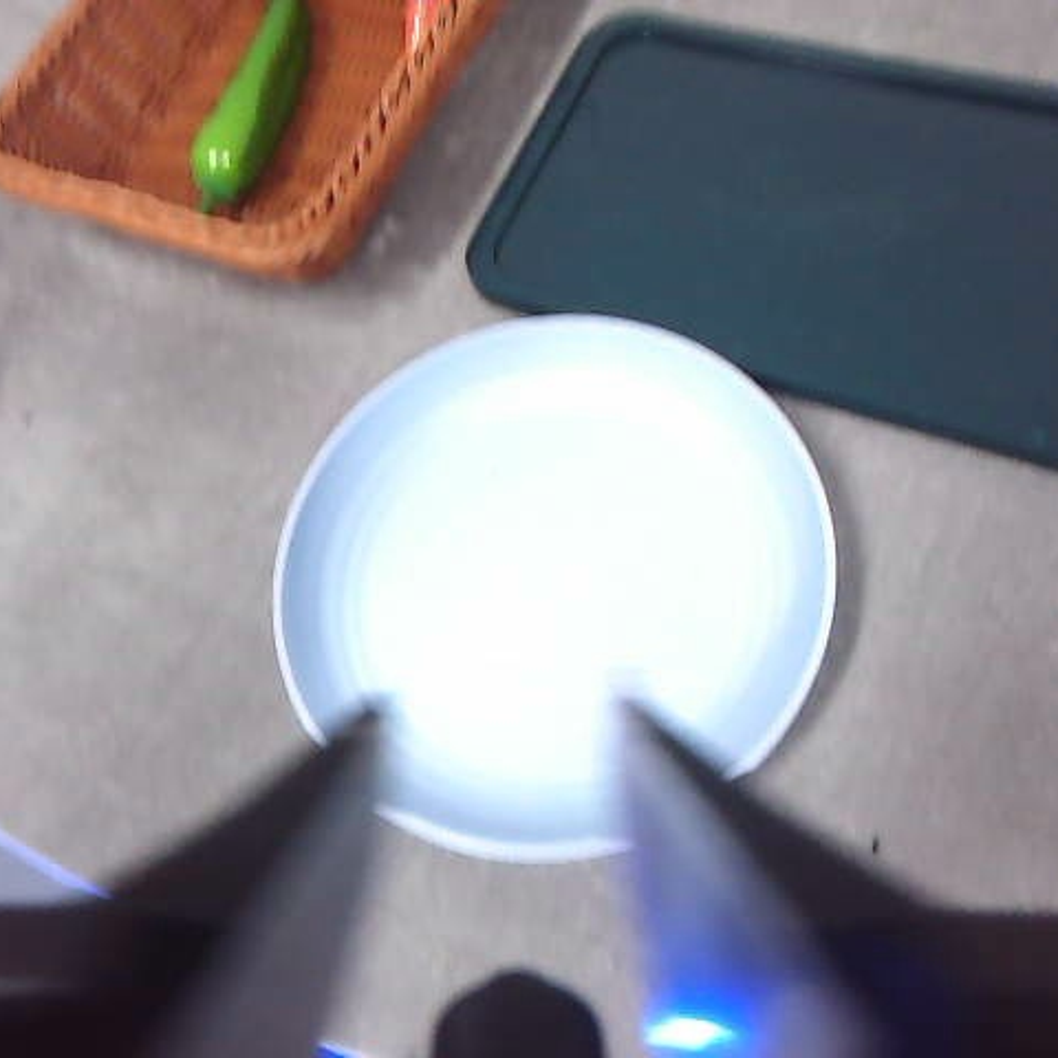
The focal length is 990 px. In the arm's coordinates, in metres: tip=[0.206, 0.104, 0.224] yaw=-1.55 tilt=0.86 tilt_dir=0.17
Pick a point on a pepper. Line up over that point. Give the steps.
Pepper: pixel (250, 100)
Where the gripper would land: (611, 909)
Gap right in the picture ≈ -0.140 m
Gap up in the picture ≈ 0.331 m
Picture right, in the arm's axes = (cos(yaw), sin(yaw)) = (cos(-1.55), sin(-1.55)) = (0.021, -1.000)
Picture up, in the arm's axes = (-sin(yaw), cos(yaw)) = (1.000, 0.021)
Move = gap right · picture right + gap up · picture up = -0.140 · (0.021, -1.000) + 0.331 · (1.000, 0.021) = (0.328, 0.147) m
New position = tip + move = (0.206, 0.104) + (0.328, 0.147) = (0.534, 0.251) m
Length of the move = √(0.328² + 0.147²) = 0.359 m
Lined up already (within 0.02 m)? 0.359 ≥ 0.02, so no
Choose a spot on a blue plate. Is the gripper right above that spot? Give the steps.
Blue plate: pixel (552, 397)
Where the gripper would land: (611, 909)
Gap right in the picture ≈ -0.014 m
Gap up in the picture ≈ 0.192 m
Picture right, in the arm's axes = (cos(yaw), sin(yaw)) = (cos(-1.55), sin(-1.55)) = (0.021, -1.000)
Picture up, in the arm's axes = (-sin(yaw), cos(yaw)) = (1.000, 0.021)
Move = gap right · picture right + gap up · picture up = -0.014 · (0.021, -1.000) + 0.192 · (1.000, 0.021) = (0.192, 0.018) m
New position = tip + move = (0.206, 0.104) + (0.192, 0.018) = (0.398, 0.122) m
Length of the move = √(0.192² + 0.018²) = 0.193 m
Lined up (within 0.02 m)? 0.193 ≥ 0.02, so no
